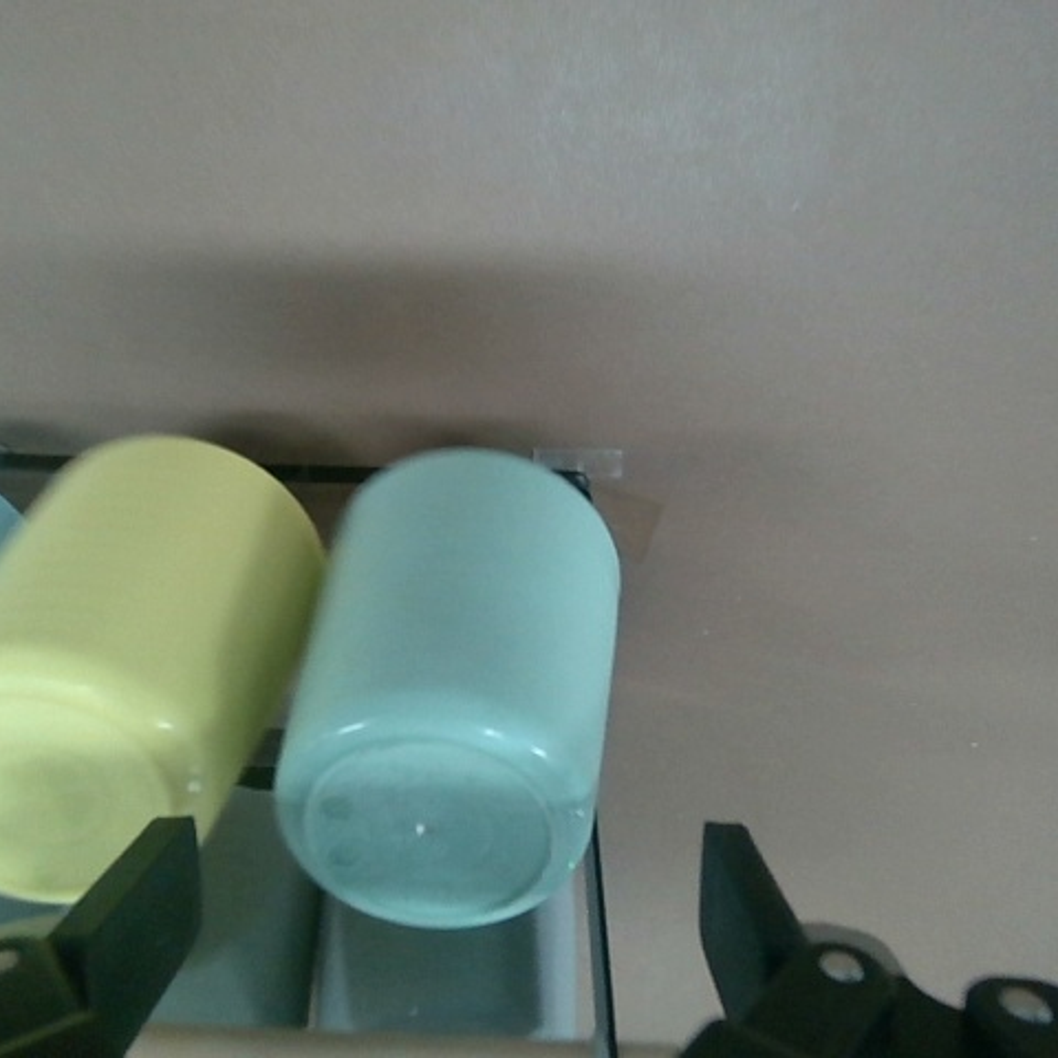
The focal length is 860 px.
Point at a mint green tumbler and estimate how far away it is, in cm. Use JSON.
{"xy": [446, 728], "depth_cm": 14.4}
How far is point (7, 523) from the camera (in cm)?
21.1
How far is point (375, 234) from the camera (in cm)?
26.6
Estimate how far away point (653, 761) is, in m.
0.340
